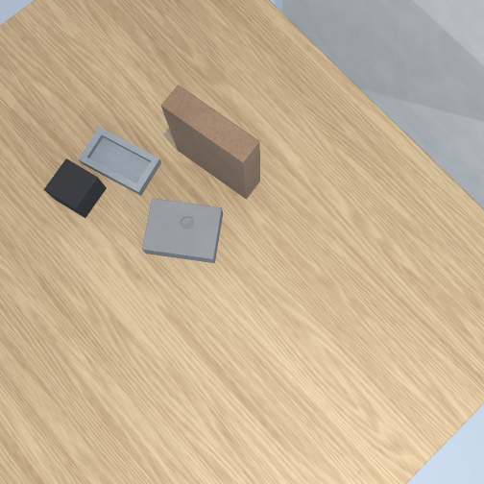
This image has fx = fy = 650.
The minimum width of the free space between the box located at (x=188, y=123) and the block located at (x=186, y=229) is 2.9cm.
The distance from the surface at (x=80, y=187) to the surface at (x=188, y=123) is 16.0cm.
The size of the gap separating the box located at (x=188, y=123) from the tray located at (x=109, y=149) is 2.4cm.
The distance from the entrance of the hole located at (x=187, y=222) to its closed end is 0.3cm.
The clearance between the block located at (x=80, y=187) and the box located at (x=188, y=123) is 9.3cm.
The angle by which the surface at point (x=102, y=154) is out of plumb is 90°.
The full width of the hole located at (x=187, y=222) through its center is 1.5cm.
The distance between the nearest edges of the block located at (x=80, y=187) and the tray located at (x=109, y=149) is 0.9cm.
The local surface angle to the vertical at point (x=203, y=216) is 90°.
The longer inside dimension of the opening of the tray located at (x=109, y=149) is 6.7cm.
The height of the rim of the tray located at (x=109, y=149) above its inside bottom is 0.8cm.
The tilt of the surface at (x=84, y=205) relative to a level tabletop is 89°.
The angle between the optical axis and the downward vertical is 12°.
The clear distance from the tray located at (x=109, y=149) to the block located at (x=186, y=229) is 2.0cm.
